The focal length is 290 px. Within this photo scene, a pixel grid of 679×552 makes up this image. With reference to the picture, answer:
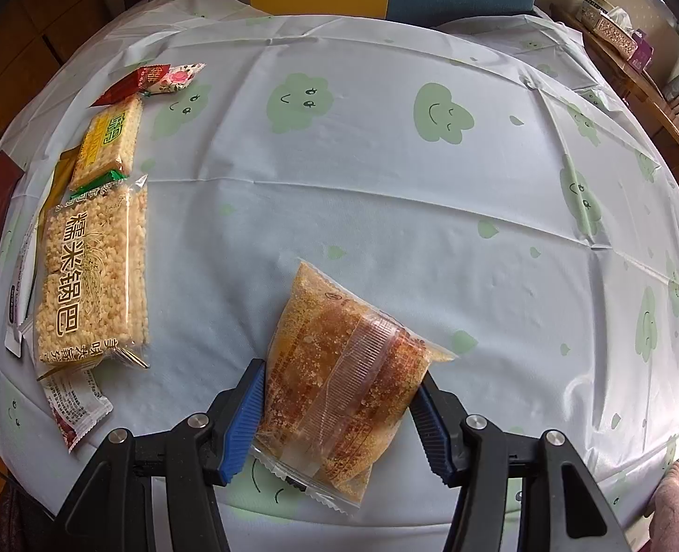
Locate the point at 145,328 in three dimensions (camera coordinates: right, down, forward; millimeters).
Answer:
(-95, 25, 115)

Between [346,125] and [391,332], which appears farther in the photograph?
[346,125]

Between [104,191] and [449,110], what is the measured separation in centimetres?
23.0

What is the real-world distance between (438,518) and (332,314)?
11.4 centimetres

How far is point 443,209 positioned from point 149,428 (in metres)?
0.190

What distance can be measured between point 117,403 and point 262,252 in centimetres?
11.5

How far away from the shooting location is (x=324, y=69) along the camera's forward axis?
0.179 meters

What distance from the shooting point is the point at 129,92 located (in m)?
0.147

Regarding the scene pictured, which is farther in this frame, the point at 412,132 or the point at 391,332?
the point at 412,132

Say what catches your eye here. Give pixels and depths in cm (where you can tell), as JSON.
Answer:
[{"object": "side table", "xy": [645, 90]}, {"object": "long rice-cracker pack", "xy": [92, 280], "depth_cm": 10.3}, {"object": "brown crumbly snack pack", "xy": [343, 373], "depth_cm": 9.7}, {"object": "smaller yellow pack", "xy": [106, 142]}, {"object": "small white packet", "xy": [78, 406]}]

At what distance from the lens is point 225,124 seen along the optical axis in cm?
16.0

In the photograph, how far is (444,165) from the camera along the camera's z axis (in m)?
0.154

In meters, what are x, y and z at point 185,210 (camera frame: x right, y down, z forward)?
(-0.085, -0.037, 0.140)

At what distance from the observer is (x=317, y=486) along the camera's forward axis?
93 millimetres

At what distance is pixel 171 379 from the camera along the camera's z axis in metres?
0.114

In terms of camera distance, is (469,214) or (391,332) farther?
(469,214)

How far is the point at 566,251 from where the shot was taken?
140 mm

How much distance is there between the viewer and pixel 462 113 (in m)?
0.169
